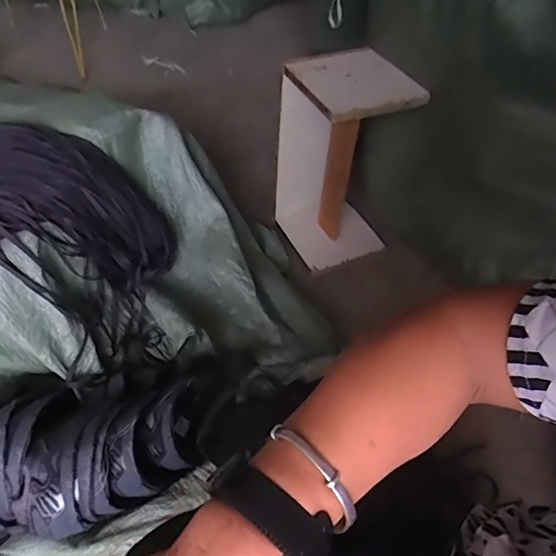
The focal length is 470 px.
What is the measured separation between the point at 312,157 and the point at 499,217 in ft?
1.357

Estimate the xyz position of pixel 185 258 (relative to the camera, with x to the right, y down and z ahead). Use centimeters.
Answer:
(-19.3, -4.1, 99.1)

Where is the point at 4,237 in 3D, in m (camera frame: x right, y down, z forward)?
(-0.392, -0.058, 0.679)

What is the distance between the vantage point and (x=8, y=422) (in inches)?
25.65

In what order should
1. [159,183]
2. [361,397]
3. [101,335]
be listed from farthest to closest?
[159,183], [101,335], [361,397]

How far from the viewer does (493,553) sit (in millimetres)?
336

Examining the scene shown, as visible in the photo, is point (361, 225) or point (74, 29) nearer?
point (361, 225)

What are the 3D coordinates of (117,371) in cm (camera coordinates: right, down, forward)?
(-29.0, 16.8, 85.5)

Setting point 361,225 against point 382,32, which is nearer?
point 382,32

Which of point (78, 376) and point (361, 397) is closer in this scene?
point (361, 397)

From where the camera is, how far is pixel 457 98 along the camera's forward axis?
78.5 centimetres

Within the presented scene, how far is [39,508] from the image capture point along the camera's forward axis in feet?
2.049

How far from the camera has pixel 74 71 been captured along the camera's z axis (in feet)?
5.764

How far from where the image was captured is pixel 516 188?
84.4cm

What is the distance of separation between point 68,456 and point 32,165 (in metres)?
0.433

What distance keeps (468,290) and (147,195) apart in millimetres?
701

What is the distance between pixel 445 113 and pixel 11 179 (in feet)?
2.353

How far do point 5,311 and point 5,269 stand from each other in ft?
0.208

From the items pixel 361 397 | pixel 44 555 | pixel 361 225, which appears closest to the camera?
pixel 361 397

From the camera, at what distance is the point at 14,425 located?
650mm

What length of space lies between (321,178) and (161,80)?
1070 mm

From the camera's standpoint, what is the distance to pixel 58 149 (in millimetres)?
762

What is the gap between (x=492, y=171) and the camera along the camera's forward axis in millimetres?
848
